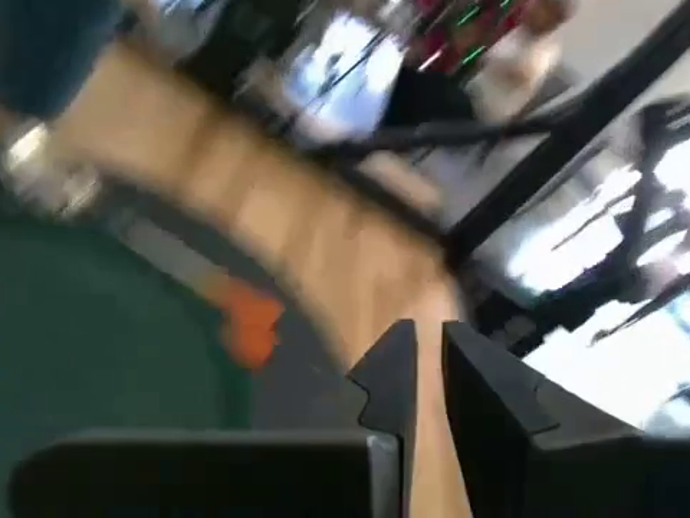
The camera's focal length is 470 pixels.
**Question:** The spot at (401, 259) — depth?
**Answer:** Depth: 52.7 cm.

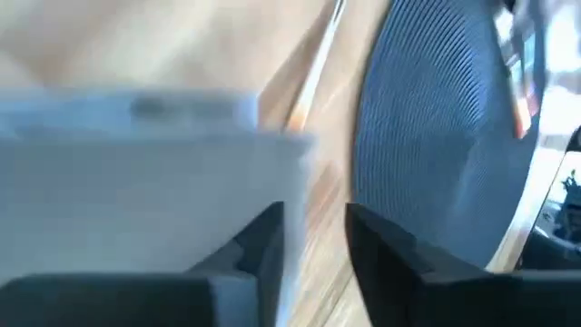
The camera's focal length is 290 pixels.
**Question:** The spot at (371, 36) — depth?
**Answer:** Depth: 20.8 cm.

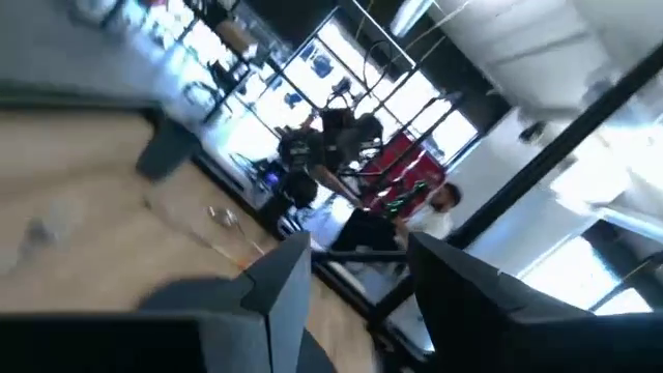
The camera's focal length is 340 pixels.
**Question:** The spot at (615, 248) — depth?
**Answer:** Depth: 357.8 cm.

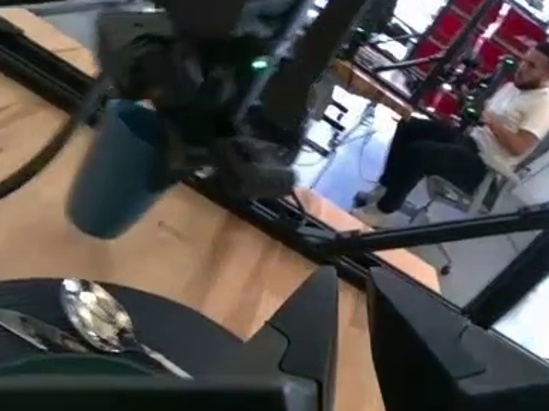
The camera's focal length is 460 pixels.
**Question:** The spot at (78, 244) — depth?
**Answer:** Depth: 42.3 cm.

